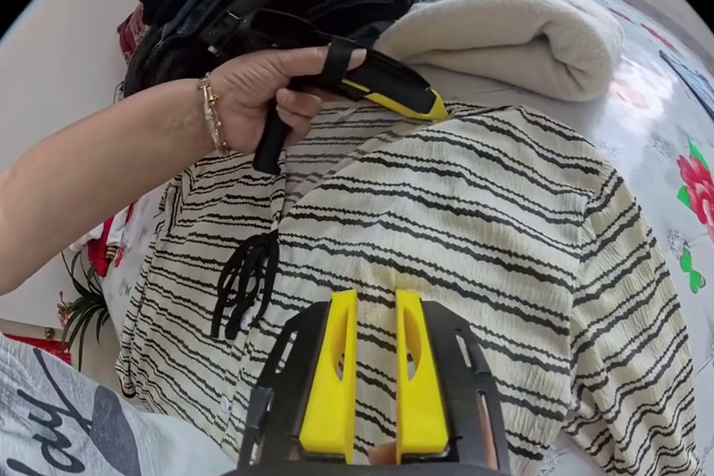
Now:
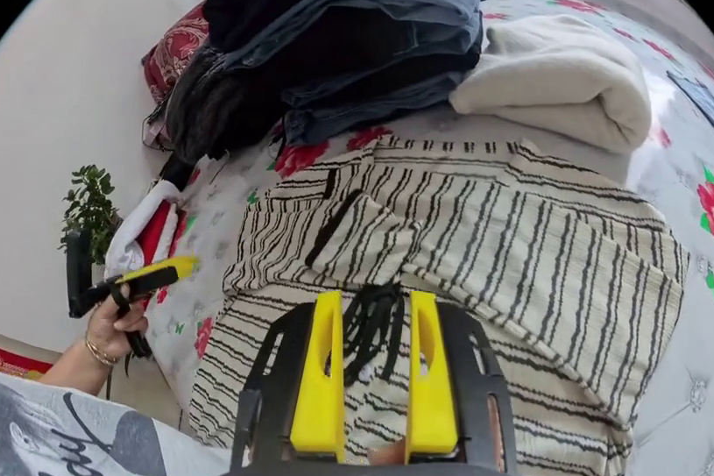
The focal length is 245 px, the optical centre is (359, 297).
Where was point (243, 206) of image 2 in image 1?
hidden
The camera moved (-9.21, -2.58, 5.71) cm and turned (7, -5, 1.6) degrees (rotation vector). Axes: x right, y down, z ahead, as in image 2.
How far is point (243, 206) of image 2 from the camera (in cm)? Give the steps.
In image 1: hidden, so can't triangulate
Depth ≈ 53.1 cm
